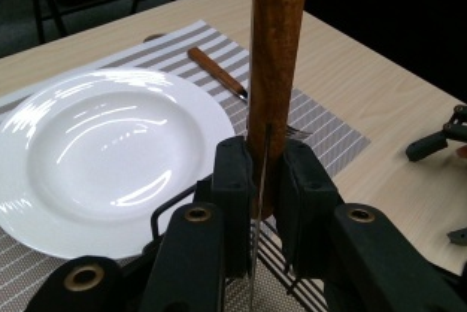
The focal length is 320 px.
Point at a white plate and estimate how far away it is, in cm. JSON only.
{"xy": [103, 145], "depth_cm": 31.2}
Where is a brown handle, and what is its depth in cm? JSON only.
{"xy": [197, 55], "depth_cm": 41.3}
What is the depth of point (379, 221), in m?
0.068
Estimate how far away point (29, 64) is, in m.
0.388
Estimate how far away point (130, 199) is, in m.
0.280
